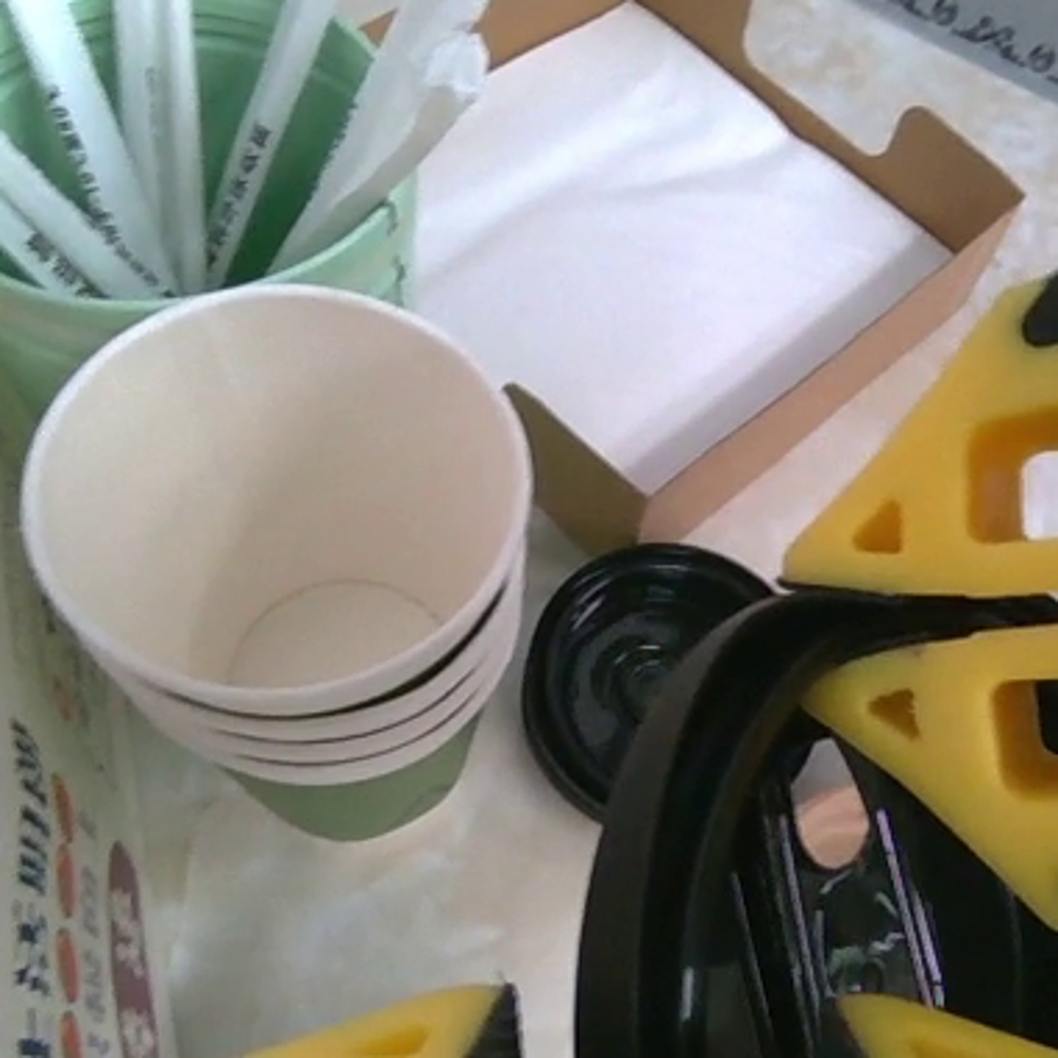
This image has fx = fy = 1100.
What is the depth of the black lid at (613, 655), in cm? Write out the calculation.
True size ≈ 7.9 cm
Edges: (537, 756), (694, 550)
Size in the image = √((694 - 537)² + (756 - 550)²) = 259 px
Distance = focal length · true size / size in the image = 1100 · 7.9 / 259 = 33.6 cm
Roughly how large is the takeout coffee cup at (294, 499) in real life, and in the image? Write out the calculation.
True size ≈ 8.8 cm
Edges: (23, 499), (530, 499)
Size in the image = 530 - 23 = 507 px
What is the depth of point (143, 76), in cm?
25.5
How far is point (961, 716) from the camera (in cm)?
9.7
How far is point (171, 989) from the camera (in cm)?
30.2
